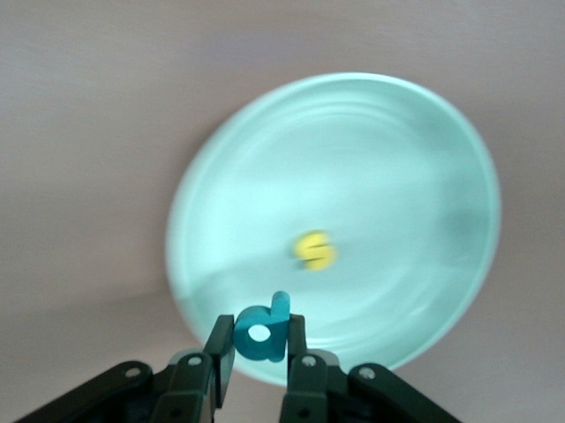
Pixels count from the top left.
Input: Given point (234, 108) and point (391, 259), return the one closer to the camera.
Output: point (234, 108)
